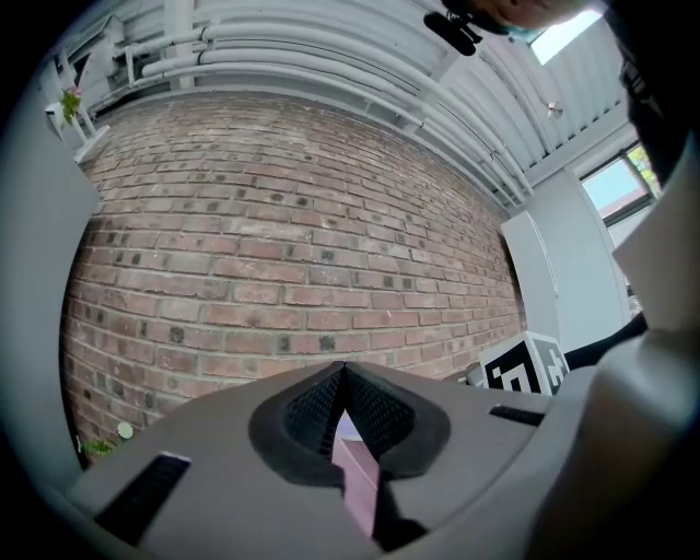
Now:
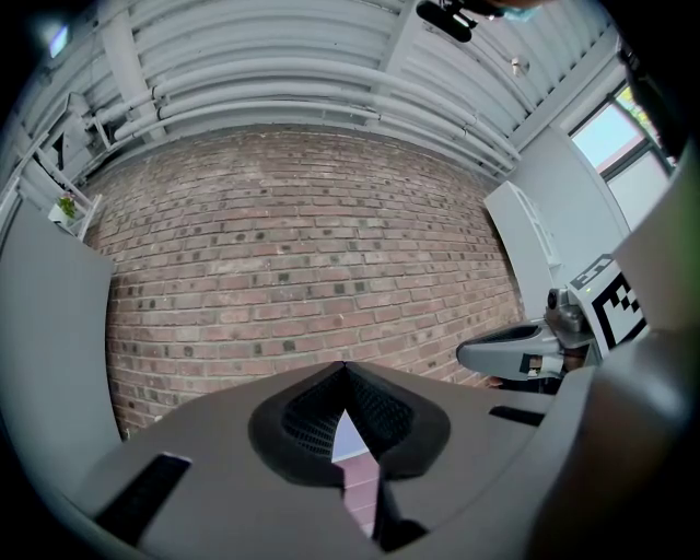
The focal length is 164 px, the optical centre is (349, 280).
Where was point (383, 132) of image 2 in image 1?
[419, 141]
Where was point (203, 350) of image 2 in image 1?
[201, 336]
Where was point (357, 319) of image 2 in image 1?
[403, 319]
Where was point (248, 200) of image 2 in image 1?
[290, 162]
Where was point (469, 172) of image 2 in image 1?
[486, 197]
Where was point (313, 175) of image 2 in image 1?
[360, 158]
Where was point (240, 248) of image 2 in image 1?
[275, 210]
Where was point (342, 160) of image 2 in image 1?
[387, 153]
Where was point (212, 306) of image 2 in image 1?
[225, 276]
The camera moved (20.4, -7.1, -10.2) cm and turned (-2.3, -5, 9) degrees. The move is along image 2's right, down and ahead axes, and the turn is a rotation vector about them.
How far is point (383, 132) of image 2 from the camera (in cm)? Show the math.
In image 1: (419, 141)
Lens distortion: too large to triangulate
Depth ≈ 107.2 cm
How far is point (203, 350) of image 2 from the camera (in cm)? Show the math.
In image 1: (201, 336)
Lens distortion: too large to triangulate
Depth ≈ 42.5 cm
